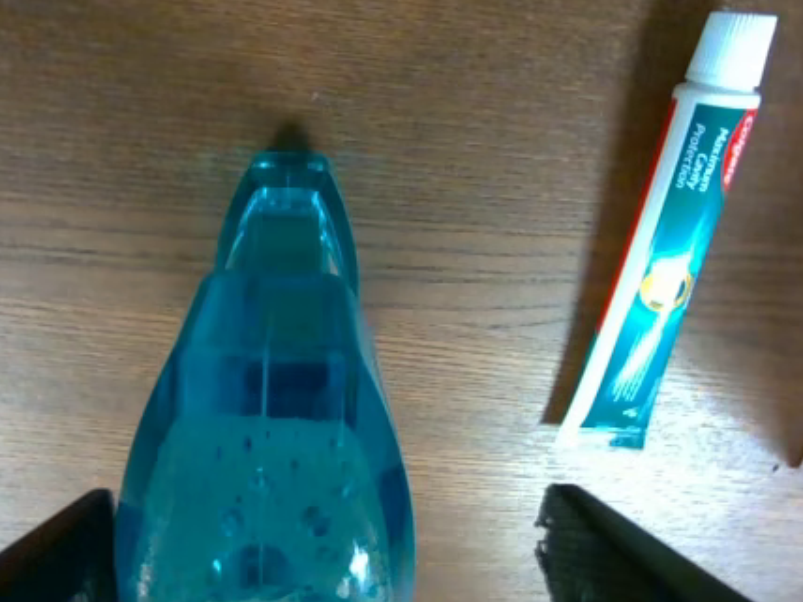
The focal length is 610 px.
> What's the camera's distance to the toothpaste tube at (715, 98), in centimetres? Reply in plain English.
Relative to the camera, the toothpaste tube at (715, 98) sits at a depth of 16.2 cm.
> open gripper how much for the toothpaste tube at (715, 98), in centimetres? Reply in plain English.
The width of the toothpaste tube at (715, 98) is 2.2 cm.
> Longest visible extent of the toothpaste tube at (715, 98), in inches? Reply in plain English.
Based on the photo, the length of the toothpaste tube at (715, 98) is estimated at 5.4 in.
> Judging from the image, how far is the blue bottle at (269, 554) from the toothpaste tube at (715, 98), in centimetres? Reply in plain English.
The segment joining the blue bottle at (269, 554) and the toothpaste tube at (715, 98) has a length of 16.5 cm.
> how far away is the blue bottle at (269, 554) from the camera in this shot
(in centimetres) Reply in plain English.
From where the picture was taken, the blue bottle at (269, 554) is about 7.4 cm away.
